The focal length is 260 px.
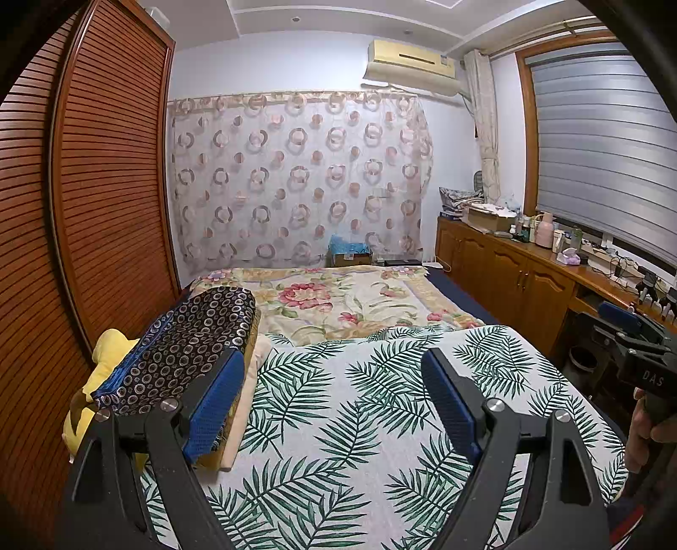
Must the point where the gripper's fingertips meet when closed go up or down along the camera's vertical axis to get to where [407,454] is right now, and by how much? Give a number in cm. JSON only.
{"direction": "down", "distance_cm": 16.2}

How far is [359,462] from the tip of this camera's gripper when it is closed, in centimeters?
20.2

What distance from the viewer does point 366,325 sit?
3.194 feet

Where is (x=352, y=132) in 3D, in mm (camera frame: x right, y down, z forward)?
(165, -1246, 1876)

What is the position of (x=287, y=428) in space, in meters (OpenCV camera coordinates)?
(-0.055, 0.179, 0.288)

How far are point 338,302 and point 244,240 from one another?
127.0 cm

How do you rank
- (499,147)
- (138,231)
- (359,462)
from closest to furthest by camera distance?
(359,462)
(138,231)
(499,147)

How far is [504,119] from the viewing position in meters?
1.521

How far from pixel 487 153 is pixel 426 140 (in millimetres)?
559

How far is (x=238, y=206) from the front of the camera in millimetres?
1973

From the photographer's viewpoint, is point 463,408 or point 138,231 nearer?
point 463,408

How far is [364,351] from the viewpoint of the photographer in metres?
0.438

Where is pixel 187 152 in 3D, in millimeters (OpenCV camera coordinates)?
(-1204, -1096, 1730)

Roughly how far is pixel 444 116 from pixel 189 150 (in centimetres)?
226.6

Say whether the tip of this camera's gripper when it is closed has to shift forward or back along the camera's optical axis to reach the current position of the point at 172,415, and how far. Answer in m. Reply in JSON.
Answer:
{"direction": "back", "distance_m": 0.066}

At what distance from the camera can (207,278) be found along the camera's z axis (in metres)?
1.359

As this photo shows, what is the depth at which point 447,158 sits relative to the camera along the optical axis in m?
2.052

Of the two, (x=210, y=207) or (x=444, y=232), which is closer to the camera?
(x=210, y=207)

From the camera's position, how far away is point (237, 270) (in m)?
1.471

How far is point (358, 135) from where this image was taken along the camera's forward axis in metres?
1.895

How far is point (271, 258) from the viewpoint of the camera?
2.161m

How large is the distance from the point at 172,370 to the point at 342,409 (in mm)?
233

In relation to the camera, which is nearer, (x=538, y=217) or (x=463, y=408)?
(x=463, y=408)

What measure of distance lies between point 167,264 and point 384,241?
1727 mm

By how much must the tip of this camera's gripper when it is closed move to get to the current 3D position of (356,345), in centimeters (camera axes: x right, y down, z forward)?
(4.3, 7.2, 32.3)

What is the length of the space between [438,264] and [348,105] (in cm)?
163.7

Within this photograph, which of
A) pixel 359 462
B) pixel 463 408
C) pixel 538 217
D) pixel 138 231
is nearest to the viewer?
pixel 463 408
